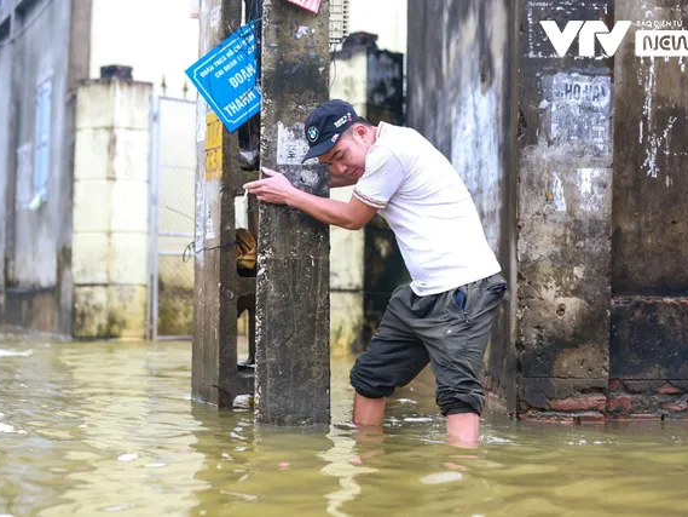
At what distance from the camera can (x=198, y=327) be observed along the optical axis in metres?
6.82

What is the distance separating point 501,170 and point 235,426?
2496mm

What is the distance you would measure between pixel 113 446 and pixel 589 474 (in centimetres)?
203

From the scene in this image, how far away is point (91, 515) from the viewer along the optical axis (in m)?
3.48

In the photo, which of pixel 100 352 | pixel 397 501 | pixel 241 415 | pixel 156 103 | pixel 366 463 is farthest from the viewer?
pixel 156 103

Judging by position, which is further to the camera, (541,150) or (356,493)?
(541,150)

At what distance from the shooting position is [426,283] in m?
5.05

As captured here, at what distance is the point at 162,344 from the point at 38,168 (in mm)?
4164

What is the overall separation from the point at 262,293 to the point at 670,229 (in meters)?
2.63

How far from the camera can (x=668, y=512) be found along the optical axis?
145 inches

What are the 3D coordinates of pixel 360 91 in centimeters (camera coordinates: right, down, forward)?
(17, -168, 1105)

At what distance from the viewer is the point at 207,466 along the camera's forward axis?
14.1 feet

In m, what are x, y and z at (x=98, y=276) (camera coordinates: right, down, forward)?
(-2.89, 0.21, 12.93)

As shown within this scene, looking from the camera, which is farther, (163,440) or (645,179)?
(645,179)

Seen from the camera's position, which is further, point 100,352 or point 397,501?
point 100,352

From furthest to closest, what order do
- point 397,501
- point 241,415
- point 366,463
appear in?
point 241,415, point 366,463, point 397,501

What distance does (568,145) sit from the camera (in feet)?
20.7

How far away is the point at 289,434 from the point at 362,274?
5.93m

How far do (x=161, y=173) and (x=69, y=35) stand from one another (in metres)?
2.06

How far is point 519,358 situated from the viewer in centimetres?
631

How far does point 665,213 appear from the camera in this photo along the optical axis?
6448 mm

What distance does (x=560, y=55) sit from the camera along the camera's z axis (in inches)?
248

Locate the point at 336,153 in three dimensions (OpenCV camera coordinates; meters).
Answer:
(-0.03, -0.48, 5.03)
